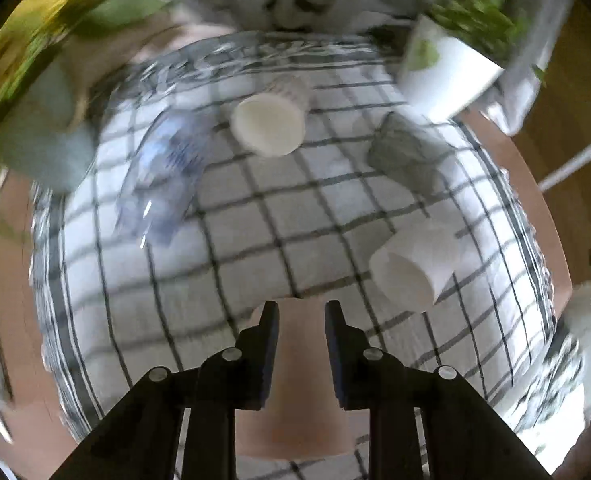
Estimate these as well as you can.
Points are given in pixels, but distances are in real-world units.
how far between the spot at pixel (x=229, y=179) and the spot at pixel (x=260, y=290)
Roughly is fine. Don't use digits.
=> Five inches.
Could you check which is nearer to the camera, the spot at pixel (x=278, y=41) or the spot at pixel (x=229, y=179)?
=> The spot at pixel (x=229, y=179).
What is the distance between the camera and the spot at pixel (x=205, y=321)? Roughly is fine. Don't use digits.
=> Eight inches.
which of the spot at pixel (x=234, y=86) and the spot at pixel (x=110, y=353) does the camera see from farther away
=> The spot at pixel (x=234, y=86).
